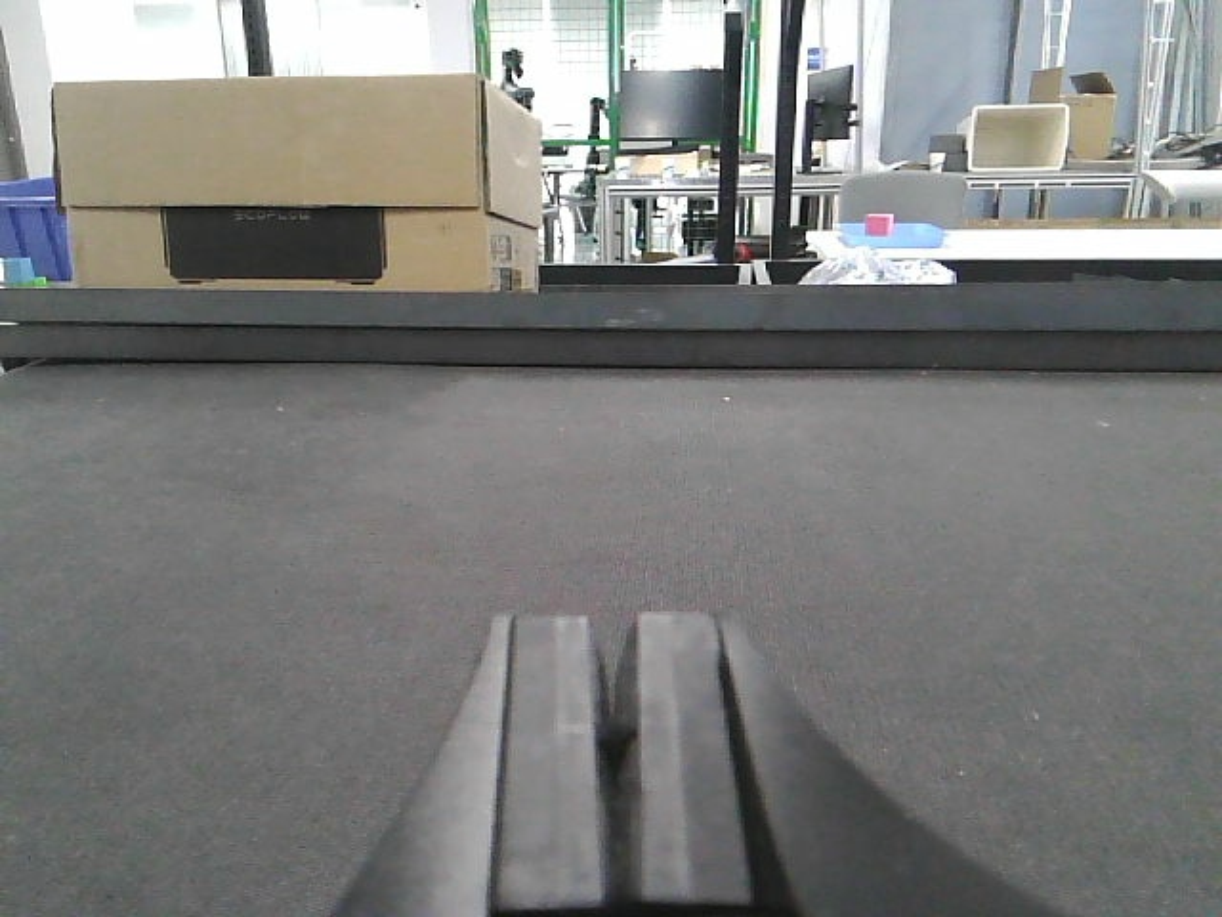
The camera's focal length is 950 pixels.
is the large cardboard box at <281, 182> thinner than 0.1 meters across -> No
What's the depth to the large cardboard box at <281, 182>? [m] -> 1.008
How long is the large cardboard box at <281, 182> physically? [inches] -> 20.5
